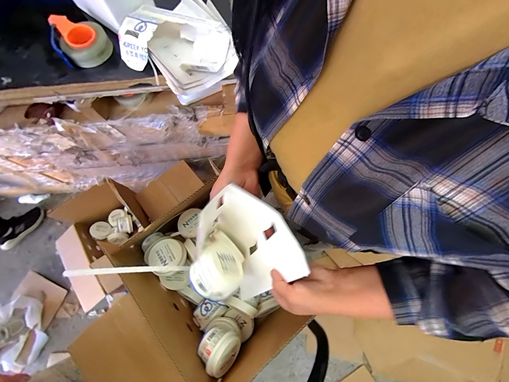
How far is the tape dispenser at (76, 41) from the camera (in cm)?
70.4
